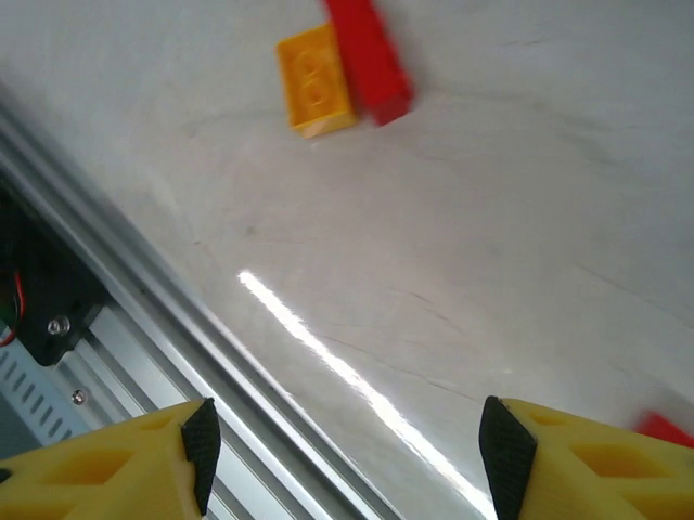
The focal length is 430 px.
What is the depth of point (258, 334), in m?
0.248
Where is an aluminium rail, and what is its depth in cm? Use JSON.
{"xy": [142, 314], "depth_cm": 27.2}
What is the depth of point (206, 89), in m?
0.258
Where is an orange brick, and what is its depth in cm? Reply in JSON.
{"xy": [317, 81], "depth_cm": 21.3}
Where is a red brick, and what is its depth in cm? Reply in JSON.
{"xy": [369, 55], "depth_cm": 19.7}
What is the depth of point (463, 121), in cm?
21.5
